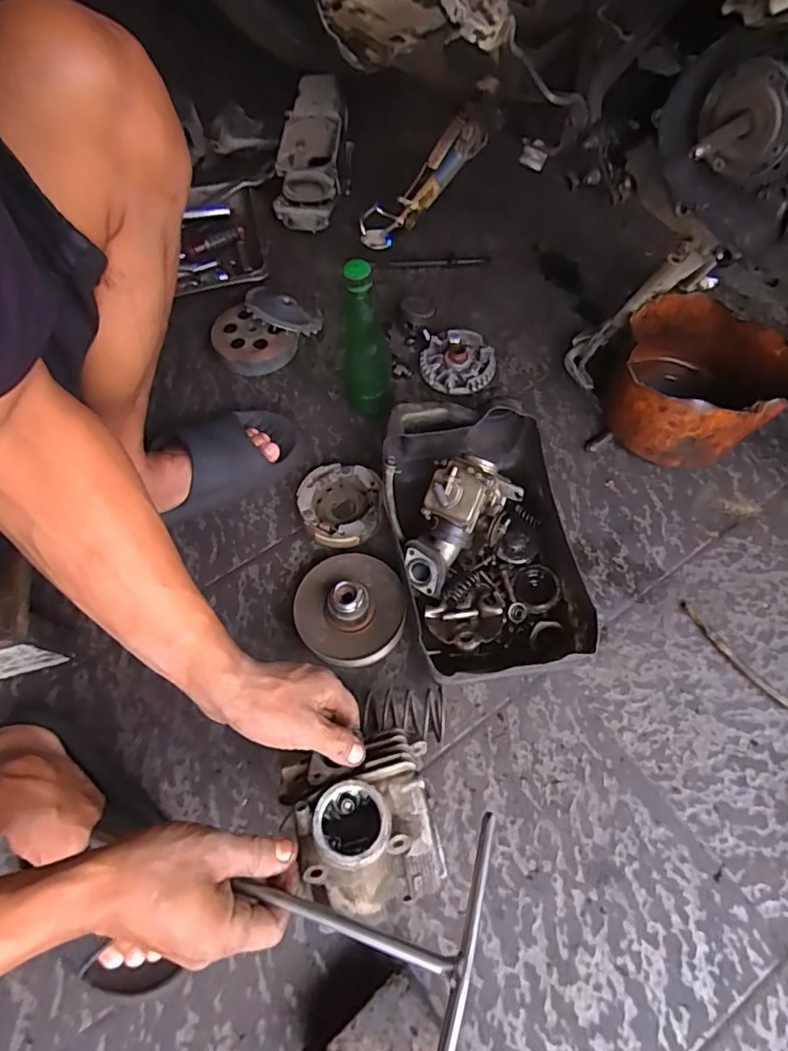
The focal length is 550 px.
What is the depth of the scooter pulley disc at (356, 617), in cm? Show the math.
Endpoints: (292, 610), (407, 610)
Real span ≈ 12.3 cm
Span in pixels = 407 - 292 = 115 px
Distance = focal length × real span / span in pixels = 550 × 12.3 / 115 = 58.8 cm
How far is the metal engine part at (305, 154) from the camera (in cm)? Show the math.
Endpoints: (316, 75), (302, 232)
Real span ≈ 26.4 cm
Span in pixels = √((316 - 302)² + (232 - 75)²) = 158 px
Distance = focal length × real span / span in pixels = 550 × 26.4 / 158 = 91.9 cm
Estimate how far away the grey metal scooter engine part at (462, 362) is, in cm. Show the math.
Endpoints: (418, 362), (496, 362)
Real span ≈ 10.7 cm
Span in pixels = 496 - 418 = 78 px
Distance = focal length × real span / span in pixels = 550 × 10.7 / 78 = 75.4 cm
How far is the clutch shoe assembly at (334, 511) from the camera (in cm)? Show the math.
Endpoints: (296, 505), (382, 506)
Real span ≈ 10.3 cm
Span in pixels = √((382 - 296)² + (506 - 505)²) = 86 px
Distance = focal length × real span / span in pixels = 550 × 10.3 / 86 = 65.9 cm
